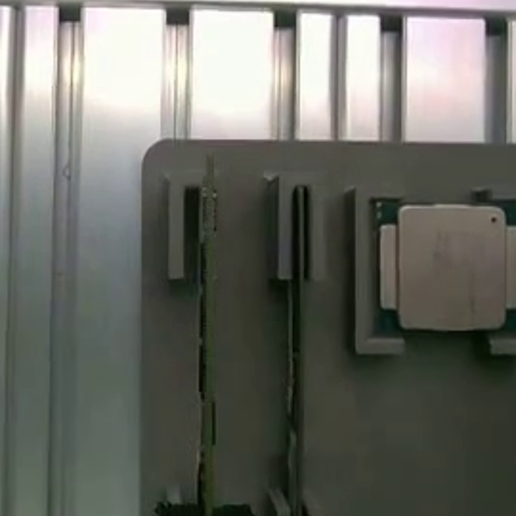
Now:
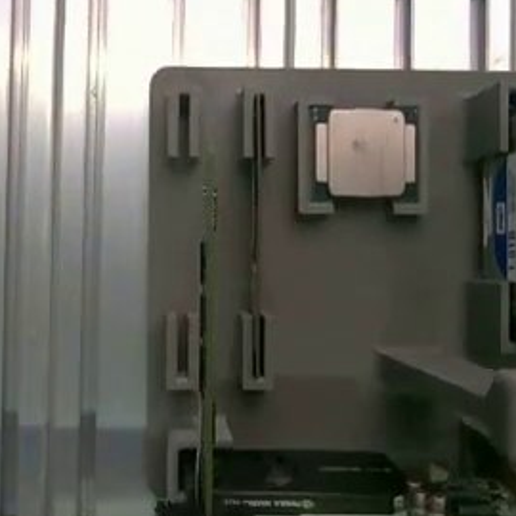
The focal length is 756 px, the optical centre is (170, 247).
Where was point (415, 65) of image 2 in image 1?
[514, 134]
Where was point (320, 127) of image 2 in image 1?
[385, 229]
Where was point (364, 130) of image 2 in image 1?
[448, 236]
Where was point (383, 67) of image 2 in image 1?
[470, 139]
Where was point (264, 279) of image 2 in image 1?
[304, 442]
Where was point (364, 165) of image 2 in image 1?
[448, 285]
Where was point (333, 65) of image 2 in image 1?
[399, 135]
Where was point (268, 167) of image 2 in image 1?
[311, 286]
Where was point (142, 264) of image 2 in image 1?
[131, 418]
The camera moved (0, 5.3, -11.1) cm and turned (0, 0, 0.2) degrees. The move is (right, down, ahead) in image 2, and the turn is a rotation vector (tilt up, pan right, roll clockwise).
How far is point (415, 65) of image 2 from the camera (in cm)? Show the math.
In image 1: (514, 134)
Lens distortion: small
With the camera's turn undone = (514, 134) rotated by (0, 0, -0.2) degrees = (514, 133)
Parallax in x = 514 - 415 = 99 px
Pixels from centre = 514 - 170 = 344 px
Depth = (focal length * move right - pixels from centre * move ahead) / parallax = (756 * 0 - 344 * (-11.1)) / 99 = (0 - (-3818.4)) / 99 = 3818.4 / 99 = 38.6 cm
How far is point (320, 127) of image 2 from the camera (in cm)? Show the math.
In image 1: (385, 229)
Lens distortion: small
With the camera's turn undone = (385, 229) rotated by (0, 0, -0.2) degrees = (385, 228)
Parallax in y = 228 - 127 = 101 px
Pixels from centre = 228 - 247 = -19 px
Depth = (focal length * move down - pixels from centre * move ahead) / parallax = (756 * 5.3 - (-19) * (-11.1)) / 101 = (4006.8 - 210.9) / 101 = 3795.9 / 101 = 37.6 cm
